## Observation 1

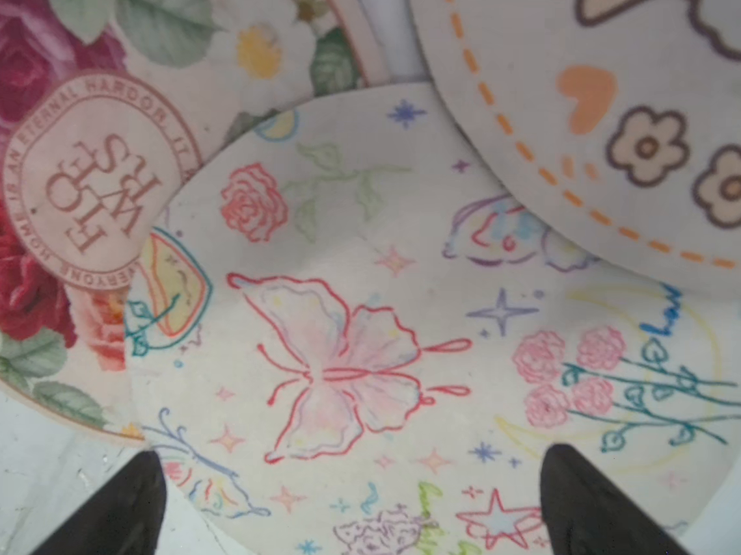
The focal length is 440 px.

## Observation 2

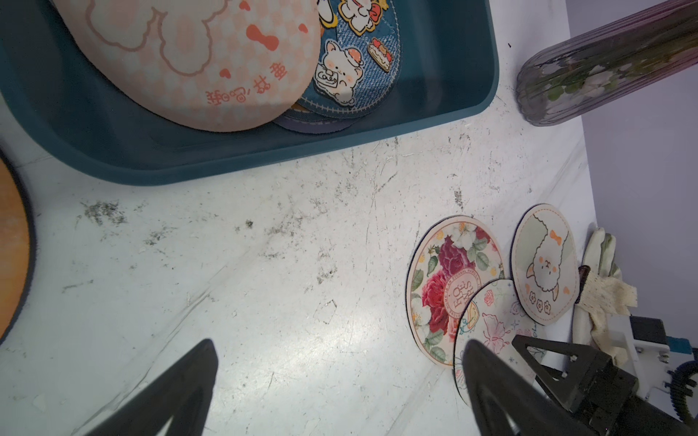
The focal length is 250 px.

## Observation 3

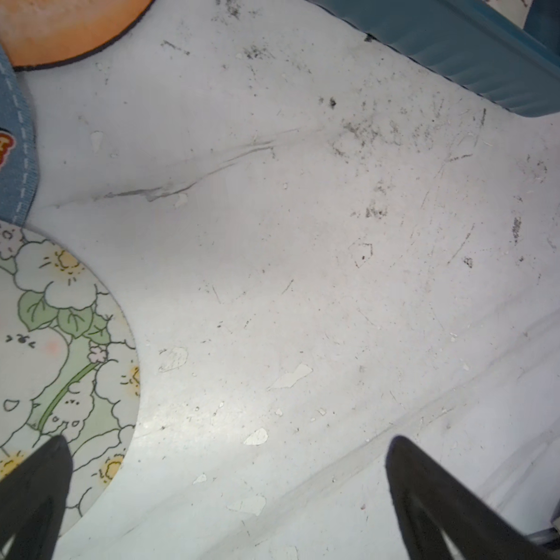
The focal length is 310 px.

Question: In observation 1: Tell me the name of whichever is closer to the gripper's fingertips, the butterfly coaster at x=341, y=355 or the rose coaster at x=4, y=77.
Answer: the butterfly coaster

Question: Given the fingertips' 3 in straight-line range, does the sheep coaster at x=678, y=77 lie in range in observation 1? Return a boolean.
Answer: false

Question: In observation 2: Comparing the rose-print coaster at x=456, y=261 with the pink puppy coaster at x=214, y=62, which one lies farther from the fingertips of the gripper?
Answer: the rose-print coaster

